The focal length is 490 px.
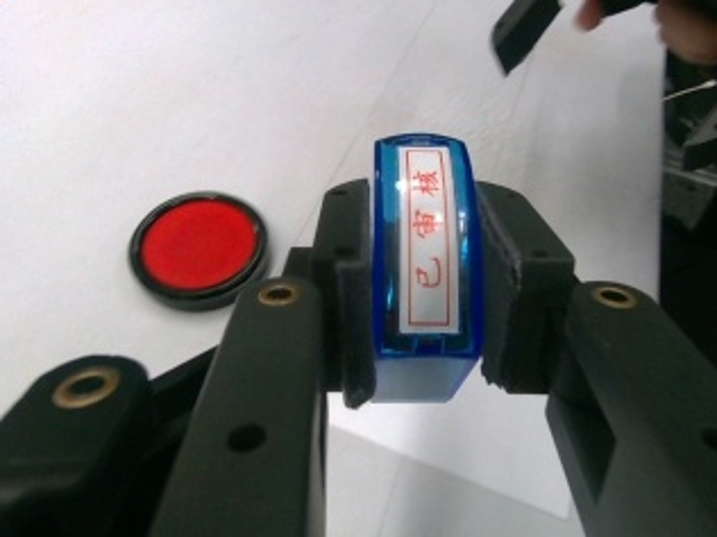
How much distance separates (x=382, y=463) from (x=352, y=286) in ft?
0.50

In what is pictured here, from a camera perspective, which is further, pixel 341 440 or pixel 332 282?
pixel 341 440

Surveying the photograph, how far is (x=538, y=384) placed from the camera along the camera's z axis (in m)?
0.09

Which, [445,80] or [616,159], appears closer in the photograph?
[616,159]

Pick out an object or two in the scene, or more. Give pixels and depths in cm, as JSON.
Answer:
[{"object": "blue stamp", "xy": [423, 270], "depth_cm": 9.1}]

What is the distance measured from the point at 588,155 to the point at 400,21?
0.19 meters

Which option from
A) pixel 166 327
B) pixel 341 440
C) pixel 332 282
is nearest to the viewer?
pixel 332 282

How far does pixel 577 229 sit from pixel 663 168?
0.320 ft

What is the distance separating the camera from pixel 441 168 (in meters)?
0.09

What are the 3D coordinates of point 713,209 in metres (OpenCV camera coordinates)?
(0.313, -0.052, 0.414)

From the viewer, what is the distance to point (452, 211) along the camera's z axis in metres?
0.09

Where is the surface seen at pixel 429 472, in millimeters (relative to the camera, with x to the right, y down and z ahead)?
(31, 88, 210)

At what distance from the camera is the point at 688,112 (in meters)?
0.72

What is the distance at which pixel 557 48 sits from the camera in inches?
15.54

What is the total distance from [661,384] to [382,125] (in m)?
0.29

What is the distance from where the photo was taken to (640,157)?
0.33 metres

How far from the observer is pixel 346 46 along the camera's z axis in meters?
0.38

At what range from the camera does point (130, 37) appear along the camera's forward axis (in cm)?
36.9
